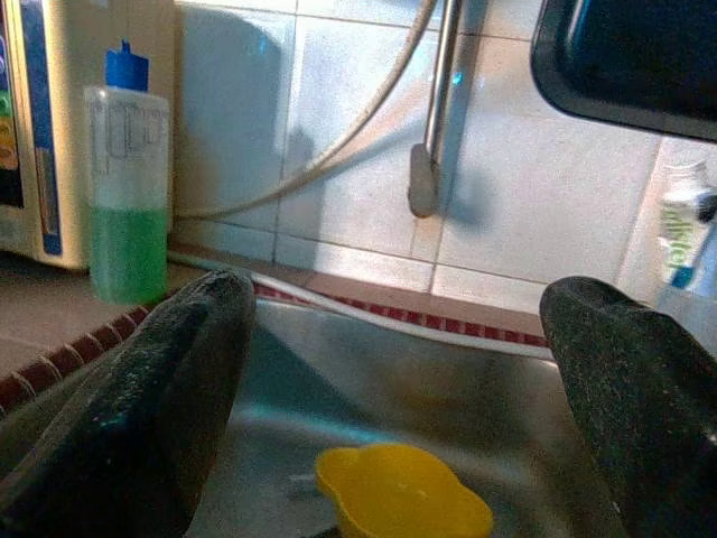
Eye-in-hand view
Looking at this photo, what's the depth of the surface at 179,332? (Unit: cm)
6.9 cm
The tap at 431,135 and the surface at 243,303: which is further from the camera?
the tap at 431,135
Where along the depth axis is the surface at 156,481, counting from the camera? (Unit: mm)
60 mm
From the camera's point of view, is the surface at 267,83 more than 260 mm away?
yep
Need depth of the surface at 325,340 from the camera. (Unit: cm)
44.8 cm
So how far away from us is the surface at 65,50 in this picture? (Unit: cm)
33.5 cm
